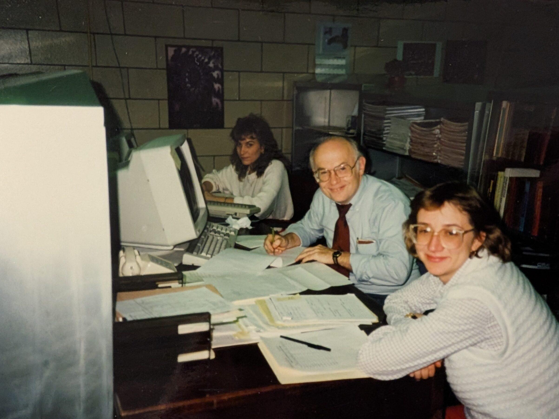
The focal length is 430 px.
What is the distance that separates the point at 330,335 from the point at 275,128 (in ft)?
8.83

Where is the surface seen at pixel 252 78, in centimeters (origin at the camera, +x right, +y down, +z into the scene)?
(-21, -105, 347)

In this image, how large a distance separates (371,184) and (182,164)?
2.82 feet

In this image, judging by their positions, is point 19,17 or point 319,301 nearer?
point 319,301

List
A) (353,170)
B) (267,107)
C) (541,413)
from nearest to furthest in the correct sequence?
(541,413) < (353,170) < (267,107)

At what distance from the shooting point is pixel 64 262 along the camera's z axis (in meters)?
0.70

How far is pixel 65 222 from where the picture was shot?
69 cm

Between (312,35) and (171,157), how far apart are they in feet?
7.58

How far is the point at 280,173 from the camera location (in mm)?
3084

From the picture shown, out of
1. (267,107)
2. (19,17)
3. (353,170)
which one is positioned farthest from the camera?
(267,107)

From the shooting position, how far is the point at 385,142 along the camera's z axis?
3078mm

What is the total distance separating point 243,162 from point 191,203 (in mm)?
1400

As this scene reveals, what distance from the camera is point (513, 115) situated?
78.5 inches

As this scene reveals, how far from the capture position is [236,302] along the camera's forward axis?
1291 mm

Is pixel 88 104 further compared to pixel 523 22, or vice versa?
pixel 523 22

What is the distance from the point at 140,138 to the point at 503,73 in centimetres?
311

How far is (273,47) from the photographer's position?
11.3ft

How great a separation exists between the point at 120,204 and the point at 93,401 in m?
1.09

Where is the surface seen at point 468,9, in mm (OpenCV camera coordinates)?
(1639, -1740, 3729)

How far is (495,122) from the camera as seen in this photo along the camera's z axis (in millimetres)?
2072

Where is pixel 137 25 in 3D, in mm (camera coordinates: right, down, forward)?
(-1021, -1324, 3126)

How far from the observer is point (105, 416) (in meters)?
0.79
